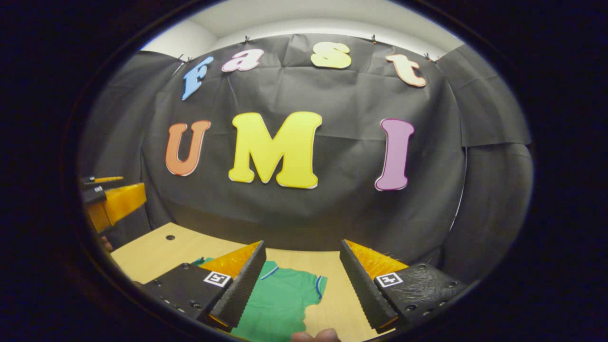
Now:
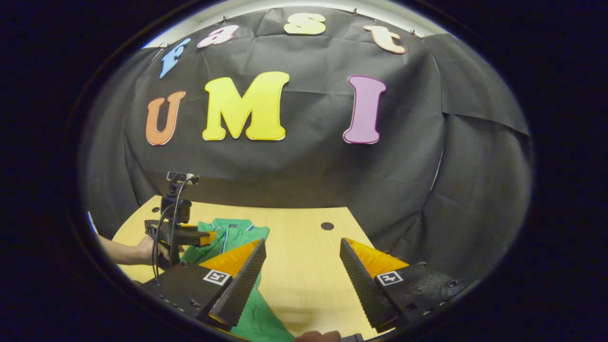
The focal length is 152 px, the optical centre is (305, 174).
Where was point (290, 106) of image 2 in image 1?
[323, 152]
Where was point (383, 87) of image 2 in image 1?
[411, 129]
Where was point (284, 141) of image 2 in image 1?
[316, 189]
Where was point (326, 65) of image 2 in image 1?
[356, 107]
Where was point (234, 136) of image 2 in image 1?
[264, 180]
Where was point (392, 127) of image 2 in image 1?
[418, 168]
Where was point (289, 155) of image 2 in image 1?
[320, 204]
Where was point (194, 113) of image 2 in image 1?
[220, 149]
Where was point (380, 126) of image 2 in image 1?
[408, 170]
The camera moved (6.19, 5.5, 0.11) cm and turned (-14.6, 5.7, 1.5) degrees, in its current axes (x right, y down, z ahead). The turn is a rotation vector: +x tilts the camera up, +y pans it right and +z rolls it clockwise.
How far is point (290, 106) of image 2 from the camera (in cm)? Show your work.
In image 1: (323, 152)
Lens distortion: too large to triangulate
Depth: about 48.3 cm
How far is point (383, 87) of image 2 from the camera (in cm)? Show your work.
In image 1: (411, 129)
Lens distortion: too large to triangulate
Depth: about 43.9 cm
